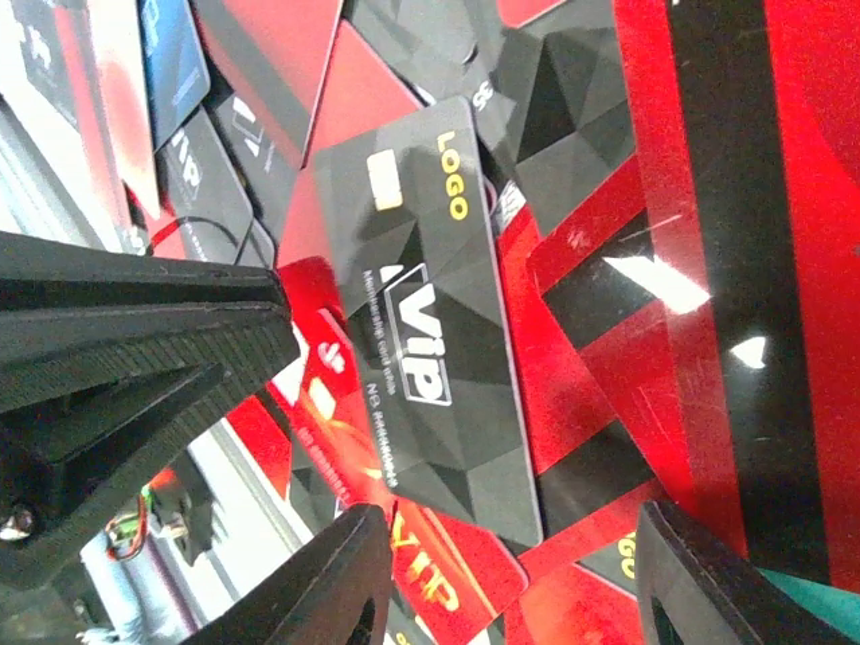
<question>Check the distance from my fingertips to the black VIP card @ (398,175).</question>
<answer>7.1 cm</answer>
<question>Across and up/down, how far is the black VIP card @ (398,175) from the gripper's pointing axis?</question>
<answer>left by 2.5 cm, up by 5.0 cm</answer>
